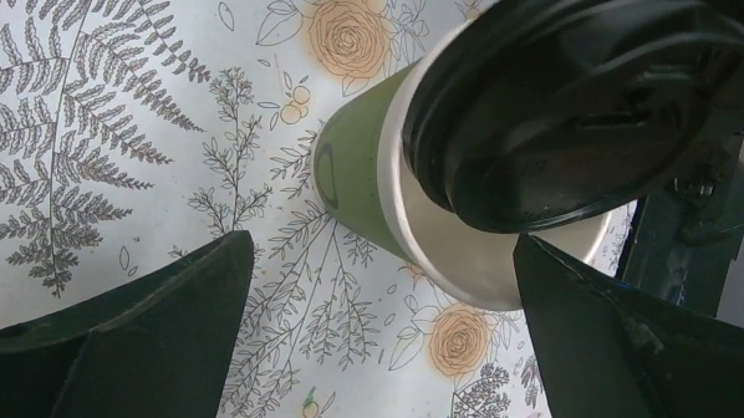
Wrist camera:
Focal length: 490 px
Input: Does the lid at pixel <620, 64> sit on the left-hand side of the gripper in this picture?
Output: No
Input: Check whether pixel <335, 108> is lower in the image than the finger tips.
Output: No
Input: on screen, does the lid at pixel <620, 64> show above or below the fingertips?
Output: Above
